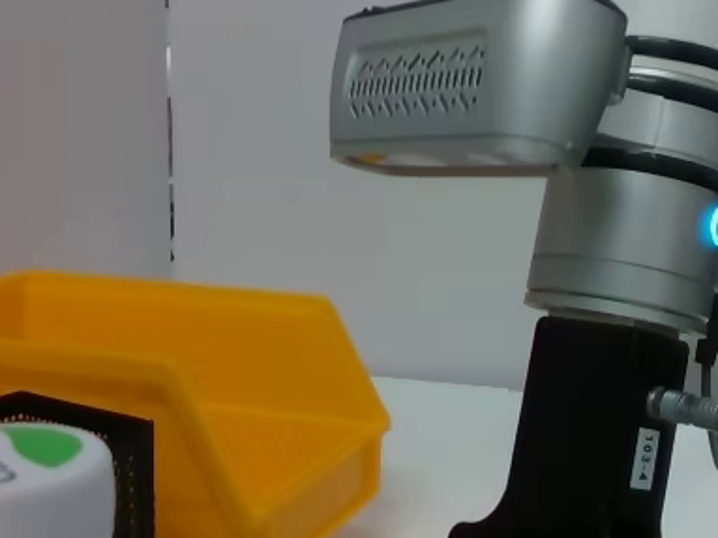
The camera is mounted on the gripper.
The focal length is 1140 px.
direct distance the point at (368, 398)–the point at (398, 383) (cm): 30.8
the point at (398, 383) distance from viewpoint (cm): 86.5
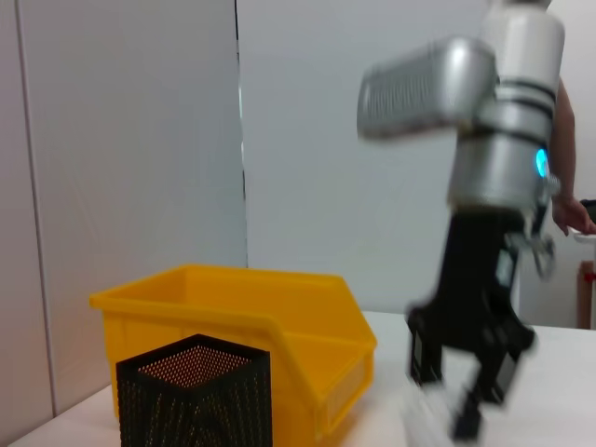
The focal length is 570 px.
direct distance the trash can at (307, 336)–the point at (349, 79) (cm): 41.6
the trash can at (307, 336) distance from viewpoint (cm): 55.1
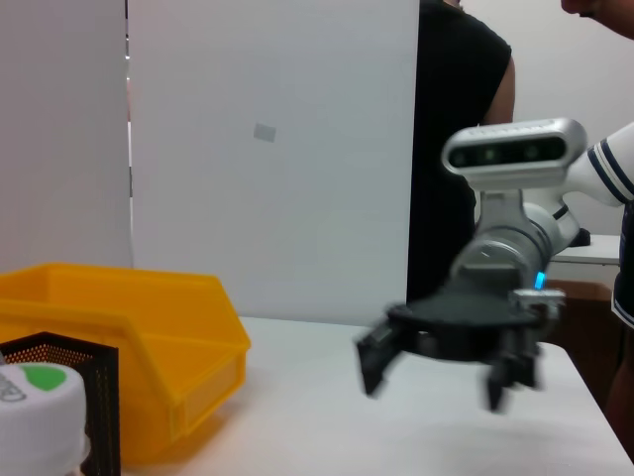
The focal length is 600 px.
direct distance the pen holder at (103, 407)–the trash can at (148, 347) (cm): 5.8
the trash can at (148, 347) distance from viewpoint (cm): 42.1
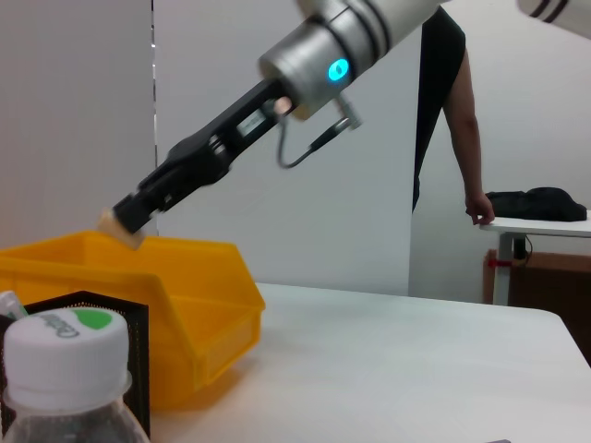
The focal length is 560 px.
direct distance the point at (318, 254)–the point at (464, 20) (cm): 199.2
the point at (44, 129) distance from viewpoint (cm): 64.2
